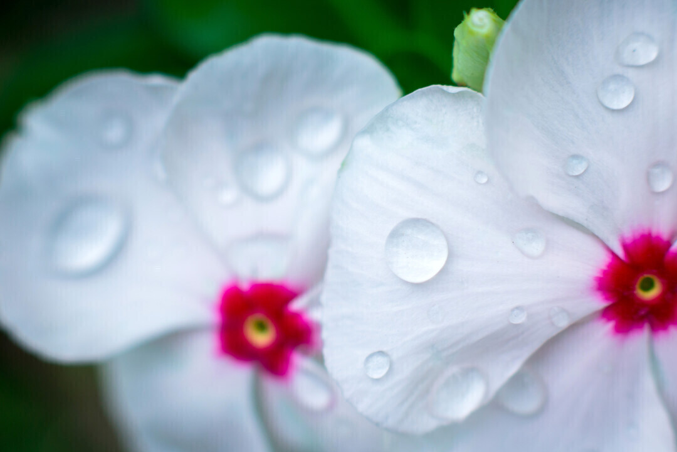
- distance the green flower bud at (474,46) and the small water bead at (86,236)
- About 4 centimetres.
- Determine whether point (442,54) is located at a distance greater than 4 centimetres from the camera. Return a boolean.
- True
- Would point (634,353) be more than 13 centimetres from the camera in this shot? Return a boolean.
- False
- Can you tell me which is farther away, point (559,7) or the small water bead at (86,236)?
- The small water bead at (86,236).
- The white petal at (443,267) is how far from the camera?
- About 7 centimetres.
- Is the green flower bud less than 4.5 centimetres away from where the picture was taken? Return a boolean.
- False
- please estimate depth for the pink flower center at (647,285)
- About 7 centimetres.
